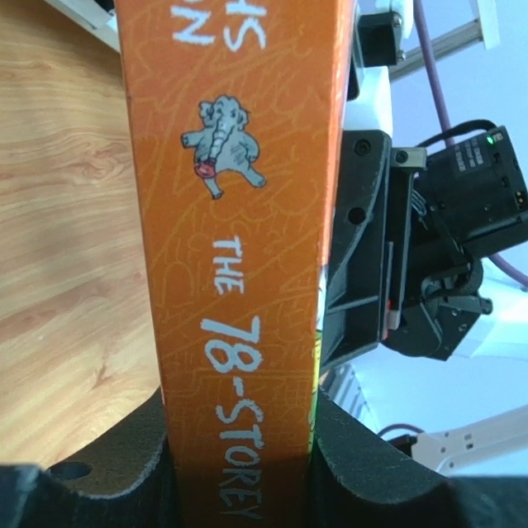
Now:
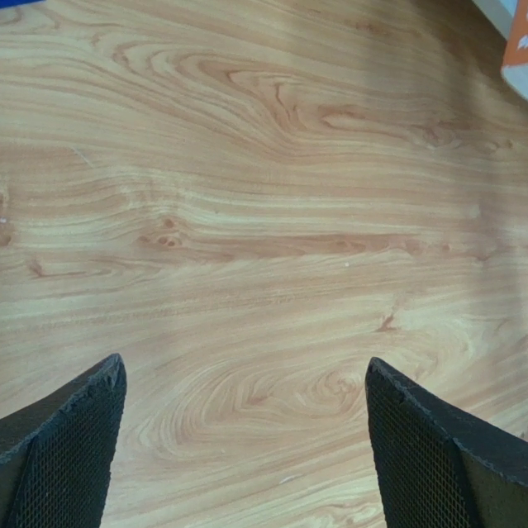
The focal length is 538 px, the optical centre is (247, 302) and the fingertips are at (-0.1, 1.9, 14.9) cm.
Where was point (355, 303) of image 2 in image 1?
[62, 372]
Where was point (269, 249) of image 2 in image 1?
out of view
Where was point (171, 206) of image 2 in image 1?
out of view
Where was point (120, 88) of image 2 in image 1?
out of view
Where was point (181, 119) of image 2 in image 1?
out of view
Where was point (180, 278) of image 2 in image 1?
out of view
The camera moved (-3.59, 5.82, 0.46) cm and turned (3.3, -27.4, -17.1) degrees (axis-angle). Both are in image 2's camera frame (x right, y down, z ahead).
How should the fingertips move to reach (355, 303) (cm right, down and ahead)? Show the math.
Match in image 1: (62, 372)
Lens distortion: small
Without the rotation = (62, 372) rotated by (-3.3, 27.4, 17.1) degrees = (306, 382)
Parallax in y = 382 − 303 = 79 px
Pixels from centre = 382 − 302 = 80 px
Depth = (focal length × move down − pixels from centre × move ahead) / parallax = (538 × 5.82 − 80 × 0.46) / 79 = (3131.16 − 36.8) / 79 = 3094.36 / 79 = 39.2 cm
Right of the camera = (x − centre x) × depth / focal length = (355 − 247) × 39.2 / 538 = 7.9 cm
Down from the camera = (y − centre y) × depth / focal length = (303 − 302) × 39.2 / 538 = 0.1 cm
Offset = (right, down, depth) − fingertips = (7.9, 0.1, 39.2) − (-0.1, 1.9, 14.9) = (8.0, -1.8, 24.3) cm
If I closed now, would that point be between the fingertips? no
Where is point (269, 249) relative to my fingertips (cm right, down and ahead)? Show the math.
Match in image 1: out of view, so can't triangulate
Depth by eye ≈ 34.4 cm
Right of the camera = (x − centre x) × depth / focal length = (269 − 247) × 34.4 / 538 = 1.4 cm
Down from the camera = (y − centre y) × depth / focal length = (249 − 302) × 34.4 / 538 = -3.4 cm
Offset = (right, down, depth) − fingertips = (1.4, -3.4, 34.4) − (-0.1, 1.9, 14.9) = (1.5, -5.3, 19.5) cm
If I closed now, would that point be between the fingertips? no
